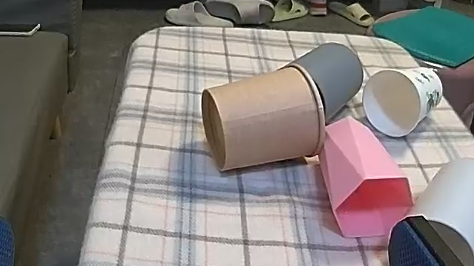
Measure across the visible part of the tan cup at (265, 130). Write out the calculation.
Actual size ≈ 7.4 cm
Opposite edges: (256, 76), (271, 162)
Apparent size = √((271 − 256)² + (162 − 76)²) = 87 px
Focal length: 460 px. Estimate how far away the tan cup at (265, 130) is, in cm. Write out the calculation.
Distance = focal length × actual size / apparent size = 460 × 7.4 / 87 = 39.1 cm
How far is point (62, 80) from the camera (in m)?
1.078
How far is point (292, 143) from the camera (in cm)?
38.5
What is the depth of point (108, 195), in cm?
37.3
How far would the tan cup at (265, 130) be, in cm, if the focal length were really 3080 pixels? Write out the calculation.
Distance = focal length × actual size / apparent size = 3080 × 7.4 / 87 = 262.0 cm
